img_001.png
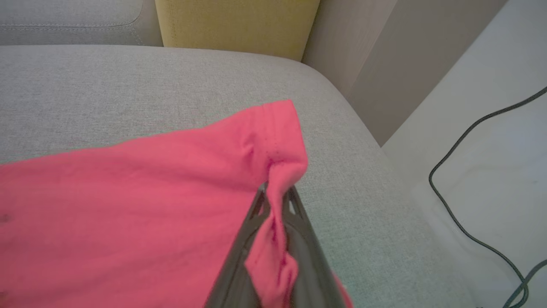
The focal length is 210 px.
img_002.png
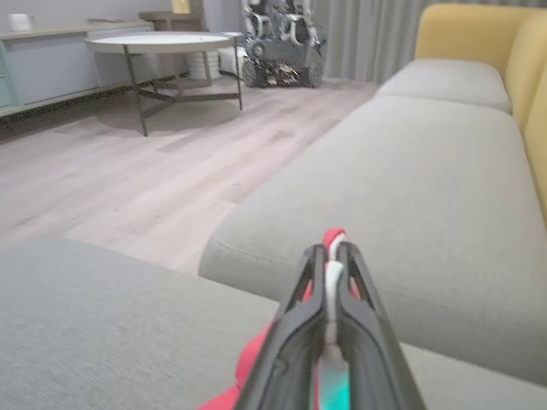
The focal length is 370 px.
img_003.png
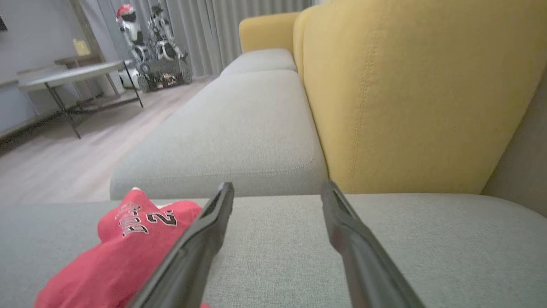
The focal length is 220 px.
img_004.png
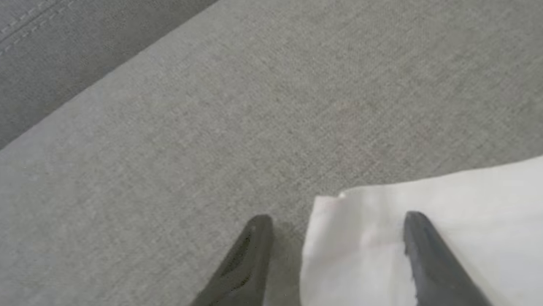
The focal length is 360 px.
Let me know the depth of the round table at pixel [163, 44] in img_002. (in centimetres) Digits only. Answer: 195.6
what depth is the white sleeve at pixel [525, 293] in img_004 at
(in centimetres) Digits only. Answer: 7.6
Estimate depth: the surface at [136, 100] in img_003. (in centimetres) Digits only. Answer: 226.3
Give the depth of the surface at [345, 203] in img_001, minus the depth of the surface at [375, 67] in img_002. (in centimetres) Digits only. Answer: -322.8
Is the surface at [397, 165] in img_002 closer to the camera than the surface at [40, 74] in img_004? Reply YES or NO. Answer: NO
